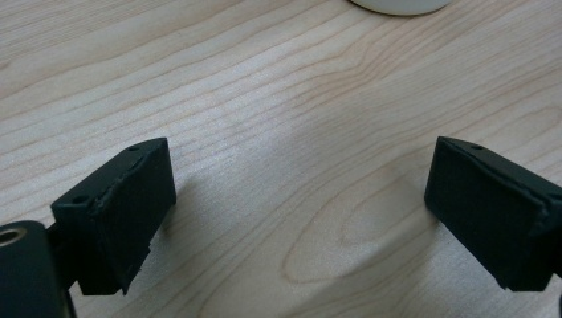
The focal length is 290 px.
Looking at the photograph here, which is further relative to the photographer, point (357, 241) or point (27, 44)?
point (27, 44)

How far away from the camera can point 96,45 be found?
124 mm

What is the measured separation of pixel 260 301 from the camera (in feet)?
0.287

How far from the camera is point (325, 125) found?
11.1cm

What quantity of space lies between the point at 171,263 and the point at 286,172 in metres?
0.048

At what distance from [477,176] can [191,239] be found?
85mm

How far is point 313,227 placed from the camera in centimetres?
9.6

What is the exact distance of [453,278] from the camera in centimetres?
9.0

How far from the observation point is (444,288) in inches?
3.50

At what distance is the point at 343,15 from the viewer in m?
0.133

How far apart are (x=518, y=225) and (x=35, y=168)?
146mm

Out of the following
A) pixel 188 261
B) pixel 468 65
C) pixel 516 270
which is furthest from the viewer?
pixel 468 65

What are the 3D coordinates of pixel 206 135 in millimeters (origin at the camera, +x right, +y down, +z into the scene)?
(-28, -9, 109)

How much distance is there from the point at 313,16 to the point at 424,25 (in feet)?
0.169

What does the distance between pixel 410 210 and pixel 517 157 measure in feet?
0.161

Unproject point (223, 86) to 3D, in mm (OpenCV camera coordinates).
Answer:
(-24, -30, 117)

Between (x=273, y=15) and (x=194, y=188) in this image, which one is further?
(x=273, y=15)

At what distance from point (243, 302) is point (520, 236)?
0.073m

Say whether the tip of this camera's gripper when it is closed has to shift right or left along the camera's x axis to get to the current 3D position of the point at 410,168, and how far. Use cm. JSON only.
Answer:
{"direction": "right", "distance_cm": 3.7}

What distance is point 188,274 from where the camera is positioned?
0.090 metres

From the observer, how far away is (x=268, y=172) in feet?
0.340

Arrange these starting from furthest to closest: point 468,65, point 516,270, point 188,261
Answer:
point 468,65, point 188,261, point 516,270

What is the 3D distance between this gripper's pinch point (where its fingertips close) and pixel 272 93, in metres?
0.032

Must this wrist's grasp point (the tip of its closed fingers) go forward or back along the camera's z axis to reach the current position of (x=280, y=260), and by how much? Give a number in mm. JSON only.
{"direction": "back", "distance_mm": 20}

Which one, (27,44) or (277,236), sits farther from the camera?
(27,44)

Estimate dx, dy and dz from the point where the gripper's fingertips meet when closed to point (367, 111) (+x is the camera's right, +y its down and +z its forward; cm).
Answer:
(2.4, -2.1, 0.2)

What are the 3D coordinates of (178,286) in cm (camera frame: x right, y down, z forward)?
(-3.2, 4.0, 8.9)
